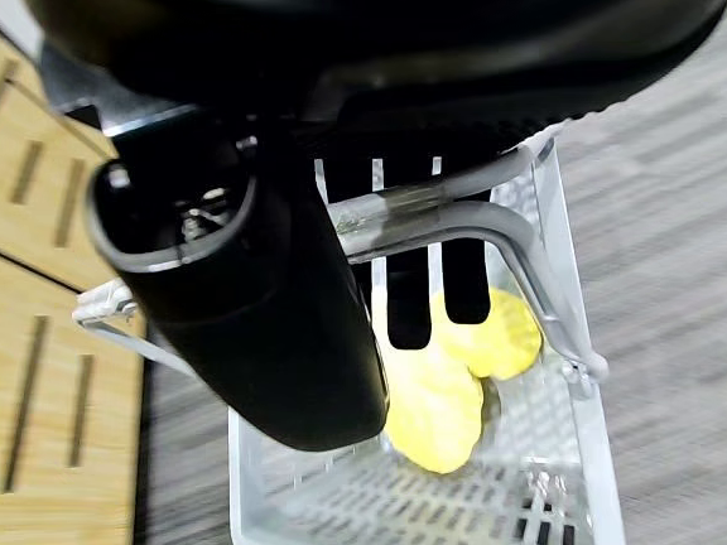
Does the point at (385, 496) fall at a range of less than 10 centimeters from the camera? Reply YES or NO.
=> NO
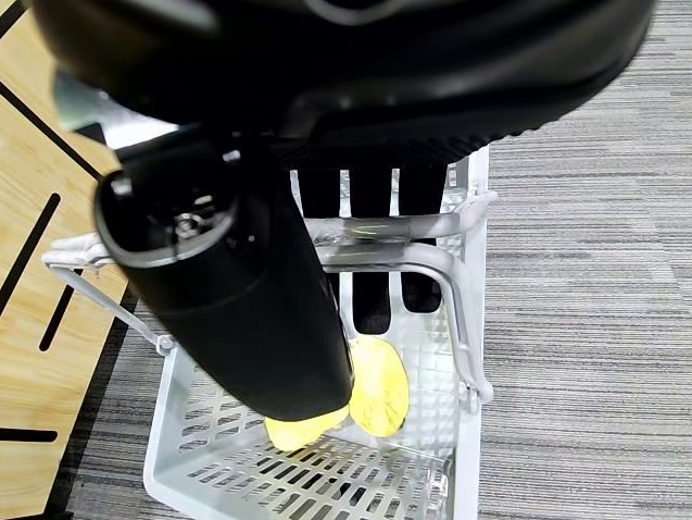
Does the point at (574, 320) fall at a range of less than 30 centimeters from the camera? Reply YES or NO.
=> NO
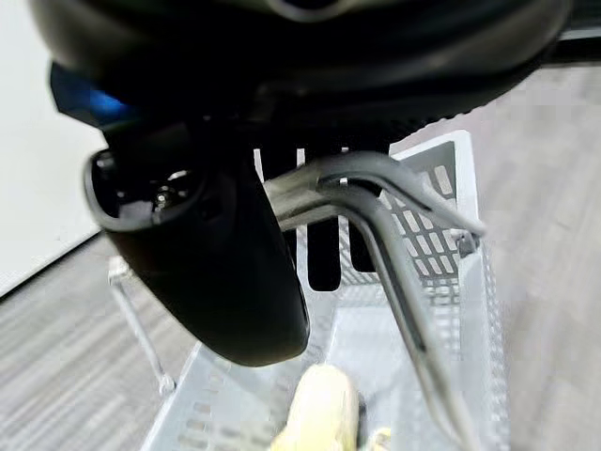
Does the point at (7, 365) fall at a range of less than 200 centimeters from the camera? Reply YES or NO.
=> YES
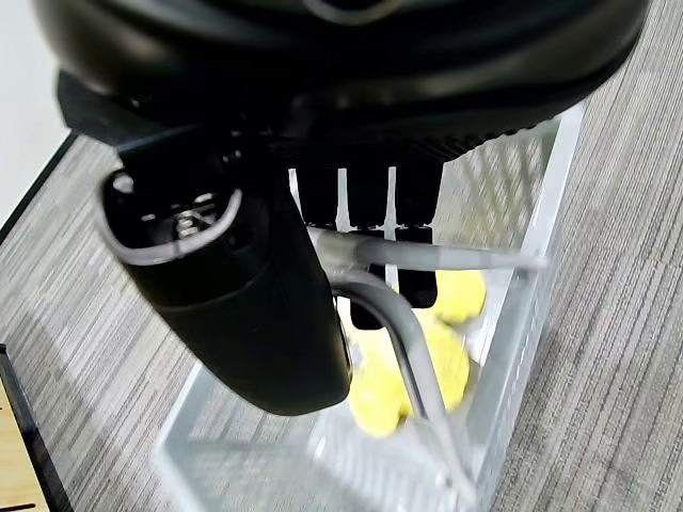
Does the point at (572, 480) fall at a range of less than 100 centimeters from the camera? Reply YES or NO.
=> YES
